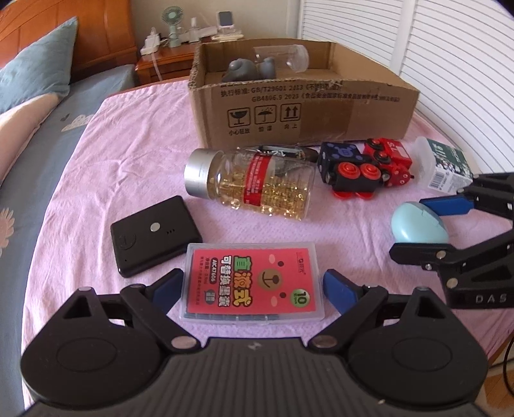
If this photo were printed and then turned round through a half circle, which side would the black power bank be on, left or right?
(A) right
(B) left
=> (A)
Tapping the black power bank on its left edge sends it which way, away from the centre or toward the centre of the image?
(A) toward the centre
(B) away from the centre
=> (A)
